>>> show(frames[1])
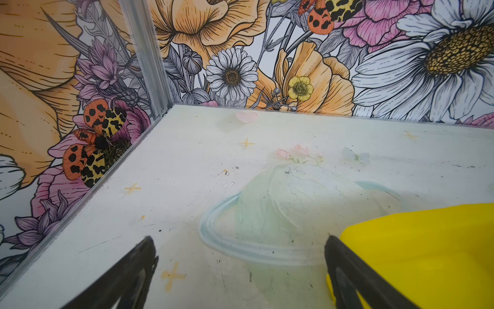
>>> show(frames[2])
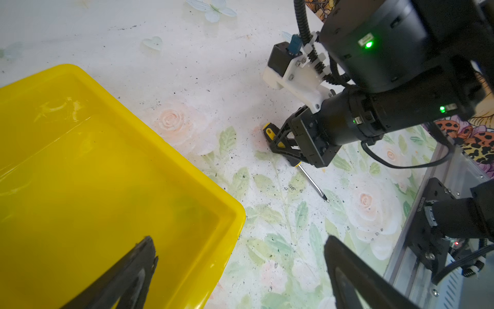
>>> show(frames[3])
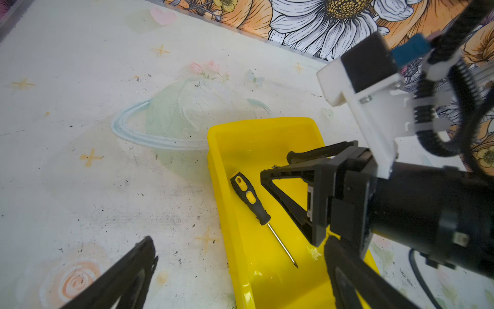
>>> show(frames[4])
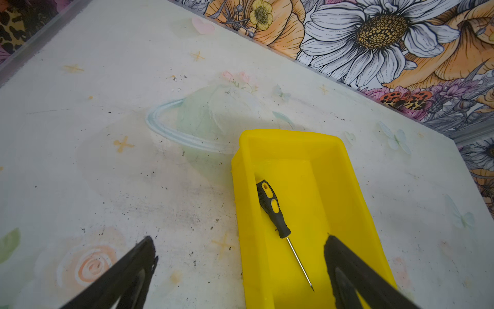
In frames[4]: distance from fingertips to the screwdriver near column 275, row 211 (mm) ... 162
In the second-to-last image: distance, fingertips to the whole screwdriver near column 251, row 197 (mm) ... 158
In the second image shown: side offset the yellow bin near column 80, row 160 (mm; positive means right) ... -193
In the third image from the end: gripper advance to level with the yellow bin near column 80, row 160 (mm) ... 122
